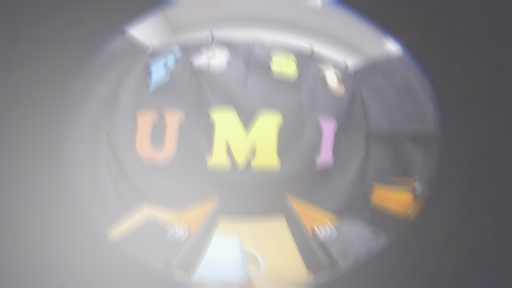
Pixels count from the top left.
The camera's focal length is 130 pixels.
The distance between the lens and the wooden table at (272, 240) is 425mm.
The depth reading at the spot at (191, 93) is 544mm.
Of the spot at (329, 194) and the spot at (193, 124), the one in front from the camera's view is the spot at (193, 124).
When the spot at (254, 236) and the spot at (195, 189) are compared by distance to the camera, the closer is the spot at (254, 236).
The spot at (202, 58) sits 533mm from the camera.
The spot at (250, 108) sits 585mm from the camera.
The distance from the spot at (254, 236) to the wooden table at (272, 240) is 88mm.
